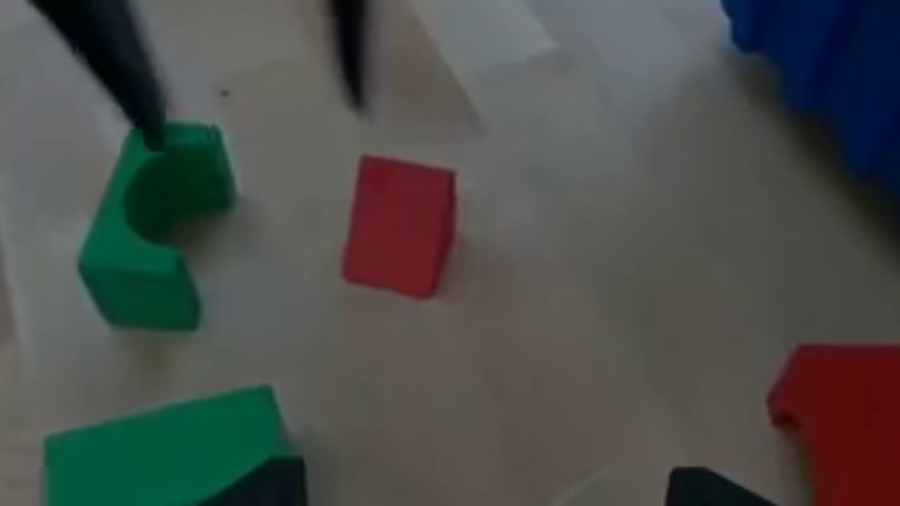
When the red block seen at [850, 397] and the green arch block seen at [170, 186] are slid together sideways, which edge of the red block seen at [850, 397] makes contact, left or right?
A) left B) right
A
If a marble started at the red block seen at [850, 397] and rolled straight toward the left edge of the photo, would it cross the photo's centre line?
A) yes B) no
A
Relative to the green arch block seen at [170, 186], does the gripper go away from or toward it when sliding slightly right in the camera's view?
A) toward B) away from
B
Picture a shutter sliding down over the image from the top. Which gets covered first: the red block seen at [850, 397] or the green arch block seen at [170, 186]?
A) the red block B) the green arch block
B
